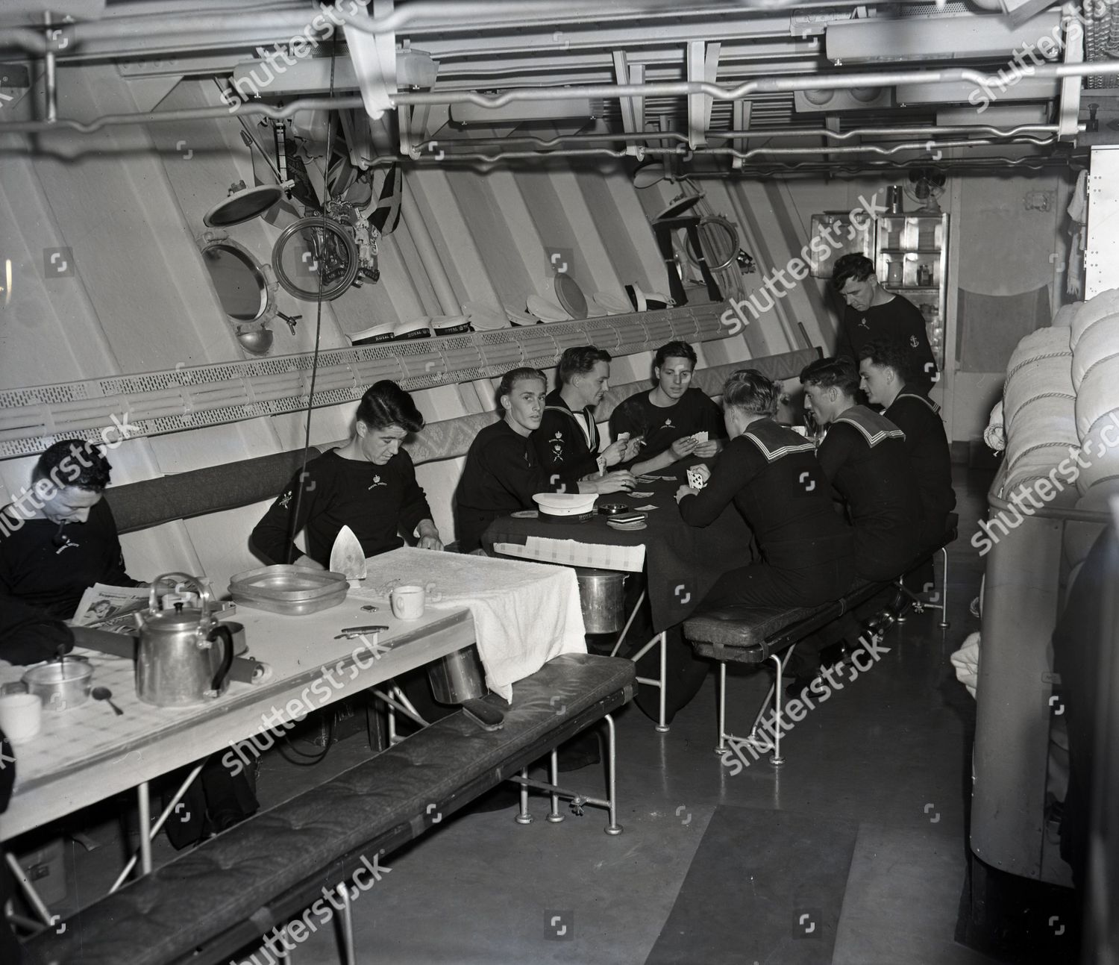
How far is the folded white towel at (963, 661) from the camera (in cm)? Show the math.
Opposite edges: (977, 631), (972, 698)
True size: about 25.6 cm
Size in pixels = sqrt((977 - 972)^2 + (698 - 631)^2) = 67 px
Focal length: about 1150 px
Depth = focal length * true size / size in pixels = 1150 * 25.6 / 67 = 439.4 cm
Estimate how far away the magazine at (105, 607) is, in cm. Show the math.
Opposite edges: (80, 601), (147, 607)
True size: about 22.1 cm
Size in pixels = sqrt((147 - 80)^2 + (607 - 601)^2) = 67 px
Depth = focal length * true size / size in pixels = 1150 * 22.1 / 67 = 379.3 cm
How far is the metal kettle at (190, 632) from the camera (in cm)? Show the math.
Opposite edges: (179, 573), (179, 707)
True size: about 35.1 cm
Size in pixels = 707 - 573 = 134 px
Depth = focal length * true size / size in pixels = 1150 * 35.1 / 134 = 301.2 cm
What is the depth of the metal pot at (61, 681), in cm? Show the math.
Opposite edges: (21, 680), (91, 679)
True size: about 18.4 cm
Size in pixels = sqrt((91 - 21)^2 + (680 - 679)^2) = 70 px
Depth = focal length * true size / size in pixels = 1150 * 18.4 / 70 = 302.3 cm
